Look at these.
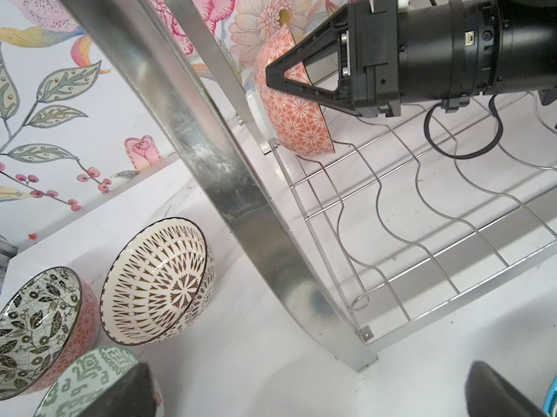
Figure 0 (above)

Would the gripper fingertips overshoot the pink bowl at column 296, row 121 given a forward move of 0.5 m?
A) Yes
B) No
A

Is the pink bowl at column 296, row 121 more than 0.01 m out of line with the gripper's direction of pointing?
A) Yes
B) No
A

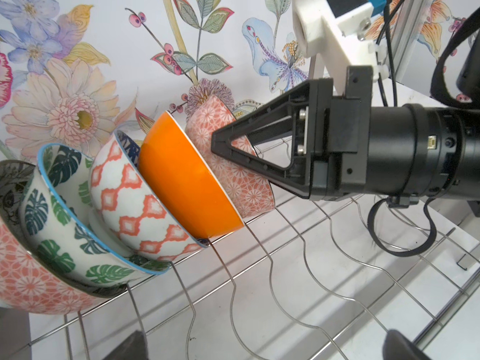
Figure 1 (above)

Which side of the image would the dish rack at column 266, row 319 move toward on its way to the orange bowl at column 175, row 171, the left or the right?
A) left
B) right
A

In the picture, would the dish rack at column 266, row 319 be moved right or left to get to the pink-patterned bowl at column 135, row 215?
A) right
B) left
B

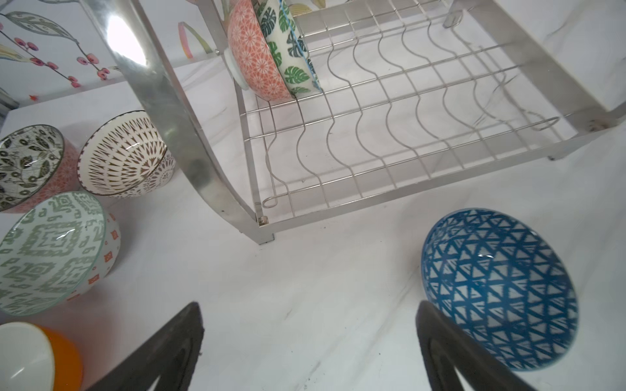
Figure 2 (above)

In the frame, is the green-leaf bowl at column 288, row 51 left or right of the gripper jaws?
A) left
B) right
A

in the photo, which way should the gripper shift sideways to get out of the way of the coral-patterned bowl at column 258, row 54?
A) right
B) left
A

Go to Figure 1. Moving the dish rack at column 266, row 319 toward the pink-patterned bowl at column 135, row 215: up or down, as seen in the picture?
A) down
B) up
B

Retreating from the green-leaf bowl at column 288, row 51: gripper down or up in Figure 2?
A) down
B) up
A

